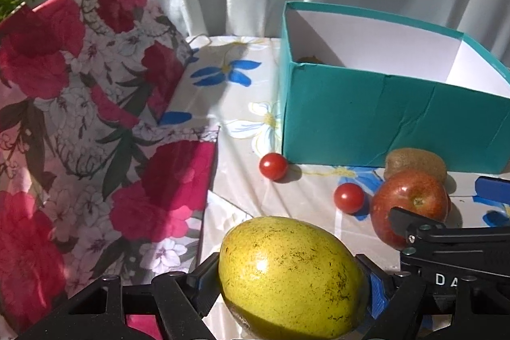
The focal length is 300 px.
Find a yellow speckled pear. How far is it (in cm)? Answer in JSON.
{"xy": [292, 282], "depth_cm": 10.0}
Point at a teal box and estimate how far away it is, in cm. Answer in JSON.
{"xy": [395, 82], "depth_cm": 22.6}
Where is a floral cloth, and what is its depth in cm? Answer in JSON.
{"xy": [77, 188], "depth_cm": 22.3}
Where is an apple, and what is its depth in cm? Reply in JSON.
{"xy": [413, 190], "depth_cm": 22.1}
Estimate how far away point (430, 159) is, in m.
0.264
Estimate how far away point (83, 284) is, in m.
0.197
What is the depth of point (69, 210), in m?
0.210
